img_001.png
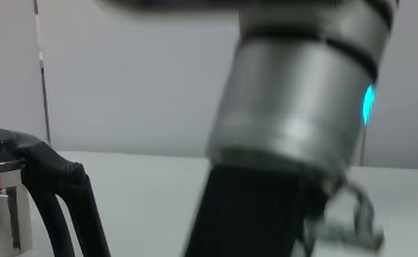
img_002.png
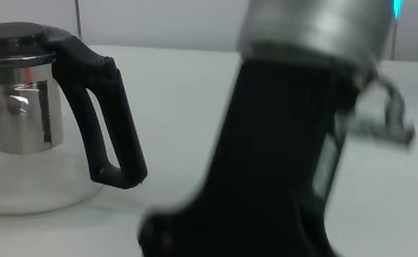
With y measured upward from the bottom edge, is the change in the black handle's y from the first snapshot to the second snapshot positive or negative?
positive

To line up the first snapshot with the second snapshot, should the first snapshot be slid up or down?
up

